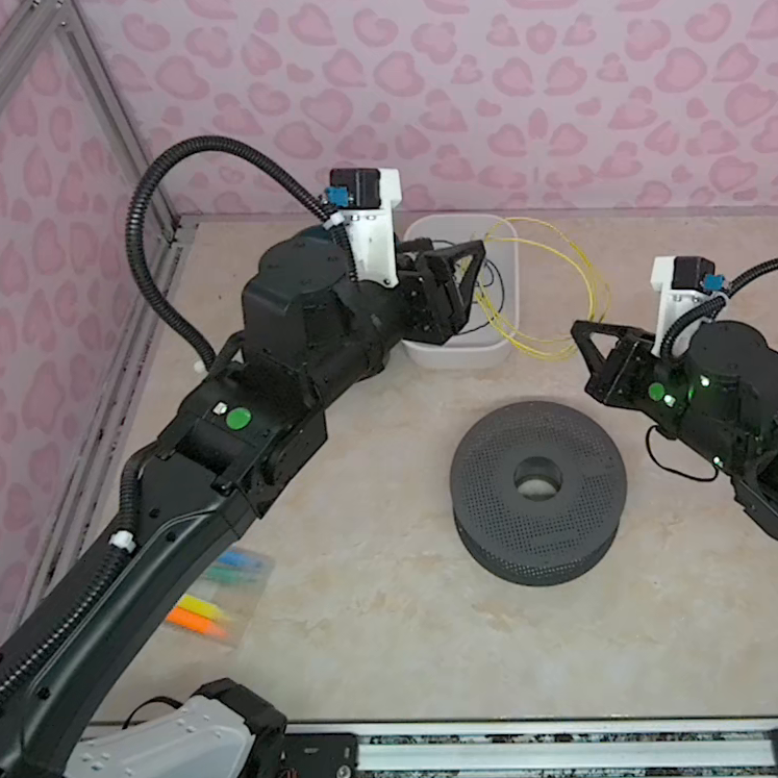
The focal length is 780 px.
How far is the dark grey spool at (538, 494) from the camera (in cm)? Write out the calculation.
Edge pixels: (448, 494), (628, 494)
True size ≈ 20.1 cm
Apparent size = 628 - 448 = 180 px
Depth = focal length × true size / apparent size = 780 × 20.1 / 180 = 87.1 cm
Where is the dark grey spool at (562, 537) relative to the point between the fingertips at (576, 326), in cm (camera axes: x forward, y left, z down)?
7.7, 0.7, 23.0
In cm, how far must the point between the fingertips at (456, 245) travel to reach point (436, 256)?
9.1
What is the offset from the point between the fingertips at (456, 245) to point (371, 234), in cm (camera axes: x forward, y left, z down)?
-9.1, 6.0, -0.4
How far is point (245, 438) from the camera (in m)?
0.487
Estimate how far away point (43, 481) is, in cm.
95.8
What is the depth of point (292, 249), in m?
0.515
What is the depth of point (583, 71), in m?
1.078
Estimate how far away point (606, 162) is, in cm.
120.3
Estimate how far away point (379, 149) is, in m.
1.174
